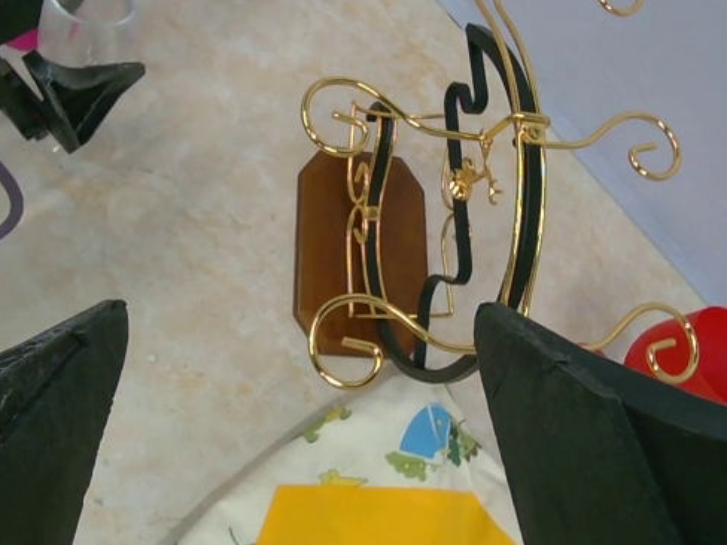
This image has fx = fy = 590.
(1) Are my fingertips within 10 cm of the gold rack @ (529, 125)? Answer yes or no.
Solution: No.
